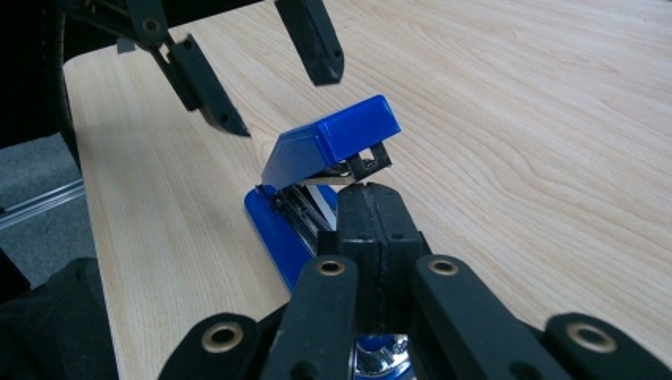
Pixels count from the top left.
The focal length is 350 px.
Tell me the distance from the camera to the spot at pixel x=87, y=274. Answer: approximately 28.3 cm
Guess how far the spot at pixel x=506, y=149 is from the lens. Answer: approximately 23.6 cm
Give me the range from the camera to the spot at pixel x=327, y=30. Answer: approximately 14.3 cm
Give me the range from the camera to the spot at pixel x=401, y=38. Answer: approximately 37.2 cm
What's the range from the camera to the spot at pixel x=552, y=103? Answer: approximately 26.7 cm
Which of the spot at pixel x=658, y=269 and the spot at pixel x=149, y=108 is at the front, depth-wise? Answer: the spot at pixel x=658, y=269
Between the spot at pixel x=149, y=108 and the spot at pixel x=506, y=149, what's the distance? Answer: approximately 30.3 cm
